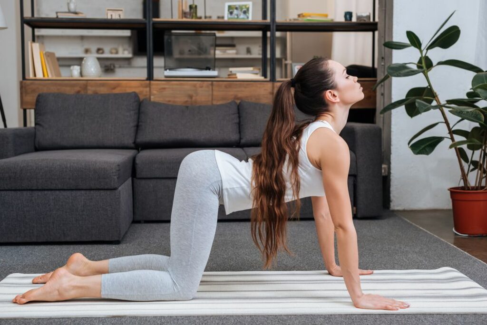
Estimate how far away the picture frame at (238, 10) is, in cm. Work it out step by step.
Edge pixels: (224, 10), (252, 10)
Real size: about 22.1 cm
Apparent size = 252 - 224 = 28 px
Focal length: about 530 px
Distance = focal length * real size / apparent size = 530 * 22.1 / 28 = 418.3 cm
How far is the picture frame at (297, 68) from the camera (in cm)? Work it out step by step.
Edge pixels: (303, 63), (292, 76)
Real size: about 14.0 cm
Apparent size = sqrt((303 - 292)^2 + (76 - 63)^2) = 17 px
Distance = focal length * real size / apparent size = 530 * 14.0 / 17 = 436.5 cm
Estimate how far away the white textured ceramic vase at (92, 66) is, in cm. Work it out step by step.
Edge pixels: (91, 55), (91, 77)
Real size: about 17.4 cm
Apparent size = 77 - 55 = 22 px
Distance = focal length * real size / apparent size = 530 * 17.4 / 22 = 419.2 cm
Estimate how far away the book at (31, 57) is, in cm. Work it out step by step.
Edge pixels: (29, 40), (32, 78)
Real size: about 28.1 cm
Apparent size = sqrt((32 - 29)^2 + (78 - 40)^2) = 38 px
Distance = focal length * real size / apparent size = 530 * 28.1 / 38 = 391.9 cm
